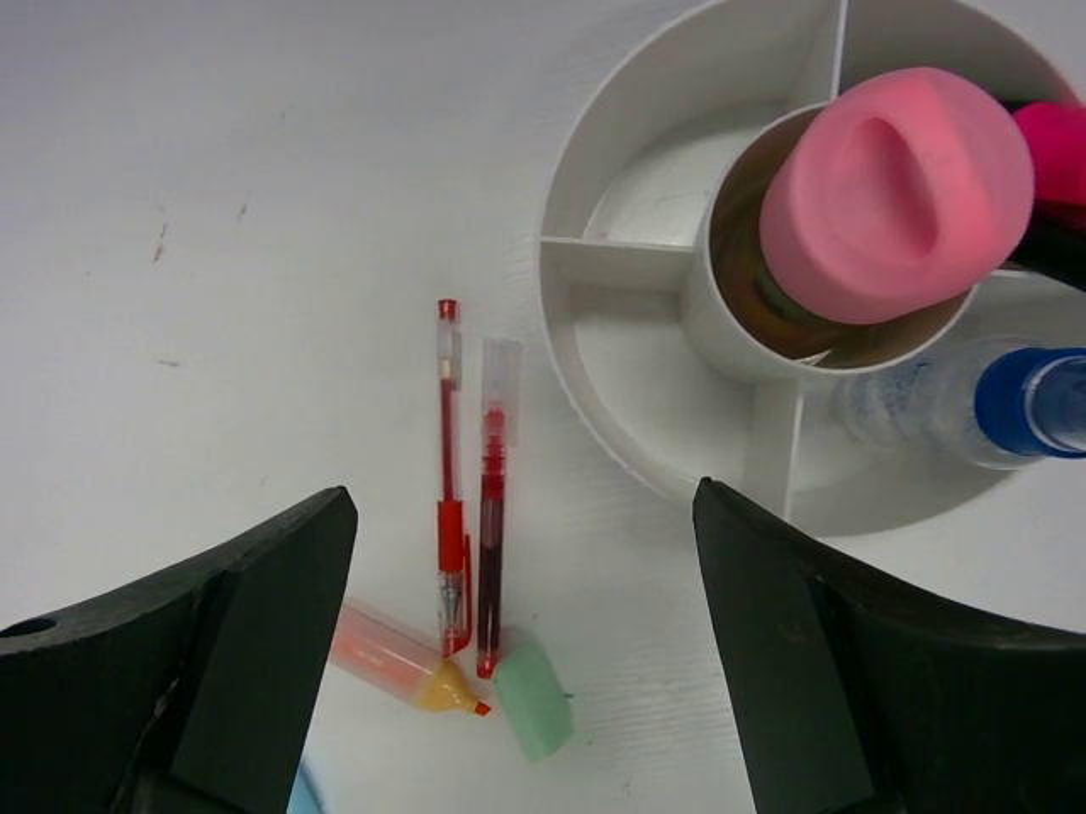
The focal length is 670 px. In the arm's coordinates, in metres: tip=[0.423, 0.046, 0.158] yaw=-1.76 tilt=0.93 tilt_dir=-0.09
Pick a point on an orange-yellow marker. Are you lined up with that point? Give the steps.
Orange-yellow marker: at (379, 653)
Where the gripper would land if lowered vertically: (580, 473)
Error right in the image ≈ -0.085 m
Error up in the image ≈ -0.074 m
Image right, in the arm's axes = (cos(yaw), sin(yaw)) = (cos(-1.76), sin(-1.76)) = (-0.188, -0.982)
Image up, in the arm's axes = (-sin(yaw), cos(yaw)) = (0.982, -0.188)
Move = error right × image right + error up × image up = -0.085 × (-0.188, -0.982) + (-0.074) × (0.982, -0.188) = (-0.057, 0.097) m
Goal = tip + move = (0.423, 0.046) + (-0.057, 0.097) = (0.366, 0.143) m
Distance to move = √((-0.057)² + 0.097²) = 0.113 m
Lined up (within 0.02 m)? 0.113 ≥ 0.02, so no
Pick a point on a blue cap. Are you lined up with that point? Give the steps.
Blue cap: at (1002, 399)
Where the gripper would land if lowered vertically: (580, 473)
Error right in the image ≈ 0.108 m
Error up in the image ≈ 0.021 m
Image right, in the arm's axes = (cos(yaw), sin(yaw)) = (cos(-1.76), sin(-1.76)) = (-0.188, -0.982)
Image up, in the arm's axes = (-sin(yaw), cos(yaw)) = (0.982, -0.188)
Move = error right × image right + error up × image up = 0.108 × (-0.188, -0.982) + 0.021 × (0.982, -0.188) = (0.000, -0.110) m
Goal = tip + move = (0.423, 0.046) + (0.000, -0.110) = (0.423, -0.064) m
Distance to move = √(0.000² + (-0.110)²) = 0.110 m
Lined up (within 0.02 m)? 0.110 ≥ 0.02, so no
